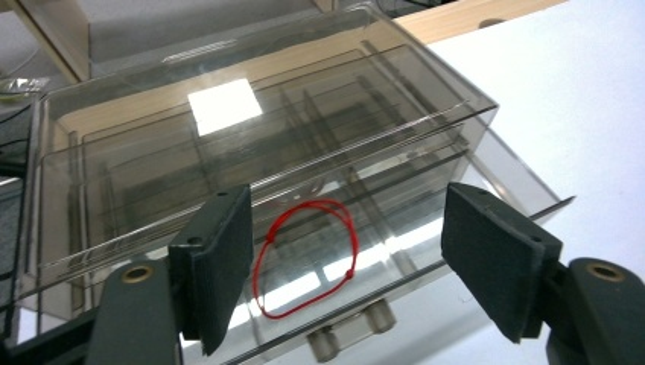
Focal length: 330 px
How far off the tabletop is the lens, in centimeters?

22.7 cm.

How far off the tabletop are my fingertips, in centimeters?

13.0 cm.

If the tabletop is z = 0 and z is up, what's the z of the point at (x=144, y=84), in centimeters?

9.3 cm.

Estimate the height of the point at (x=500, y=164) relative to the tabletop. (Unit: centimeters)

8.6 cm.

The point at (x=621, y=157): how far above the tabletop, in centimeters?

0.0 cm.

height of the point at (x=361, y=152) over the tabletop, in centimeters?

10.4 cm.

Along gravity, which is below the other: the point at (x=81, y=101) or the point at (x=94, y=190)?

The point at (x=94, y=190).

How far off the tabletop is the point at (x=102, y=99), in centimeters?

9.0 cm.

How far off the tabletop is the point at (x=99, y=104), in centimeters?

8.5 cm.

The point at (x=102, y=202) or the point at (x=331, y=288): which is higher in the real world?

The point at (x=102, y=202).

